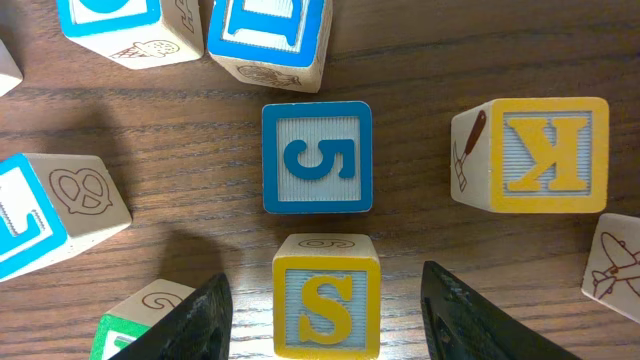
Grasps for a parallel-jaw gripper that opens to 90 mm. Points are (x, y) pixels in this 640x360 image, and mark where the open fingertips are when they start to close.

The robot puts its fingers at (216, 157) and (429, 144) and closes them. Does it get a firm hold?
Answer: Yes

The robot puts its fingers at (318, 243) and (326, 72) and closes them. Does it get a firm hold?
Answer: No

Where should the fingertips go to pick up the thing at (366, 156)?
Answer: [[246, 160], [399, 157]]

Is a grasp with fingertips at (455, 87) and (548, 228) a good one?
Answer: Yes

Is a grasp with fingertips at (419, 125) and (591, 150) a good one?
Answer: Yes

